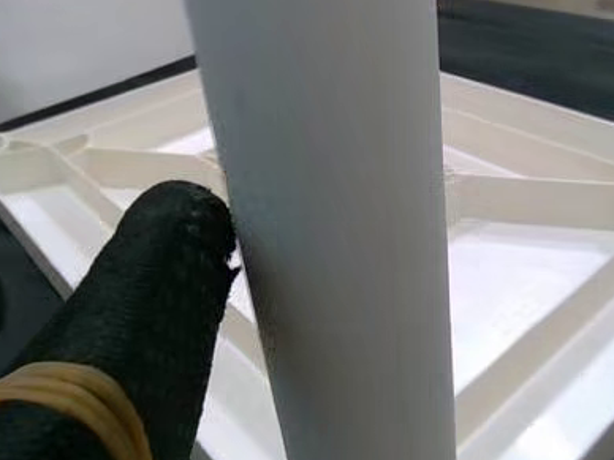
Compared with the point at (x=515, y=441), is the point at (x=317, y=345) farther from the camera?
nope
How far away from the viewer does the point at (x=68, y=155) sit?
roughly 20.0 in
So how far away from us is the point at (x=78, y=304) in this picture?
roughly 2.9 in
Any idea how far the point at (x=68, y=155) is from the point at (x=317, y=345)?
roughly 17.9 in
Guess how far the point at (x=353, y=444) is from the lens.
roughly 4.0 in
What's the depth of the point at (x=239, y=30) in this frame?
roughly 3.0 in
